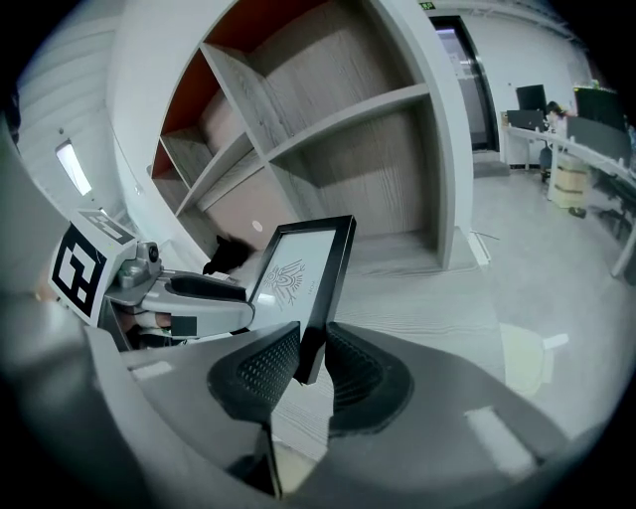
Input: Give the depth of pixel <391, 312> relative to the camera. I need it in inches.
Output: 8.6 in
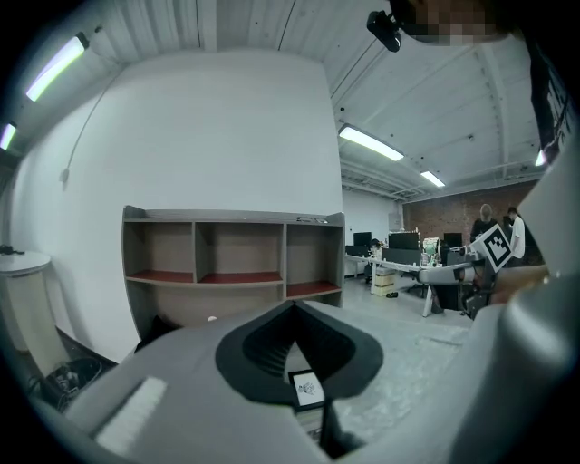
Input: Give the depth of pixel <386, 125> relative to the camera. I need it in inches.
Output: 57.4 in
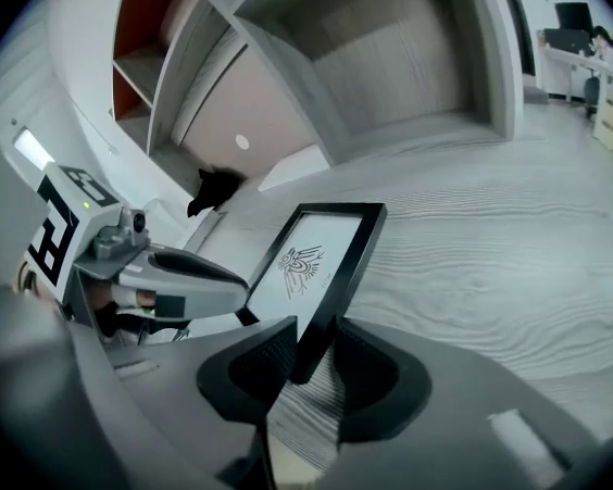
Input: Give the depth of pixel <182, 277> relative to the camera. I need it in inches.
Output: 4.2 in
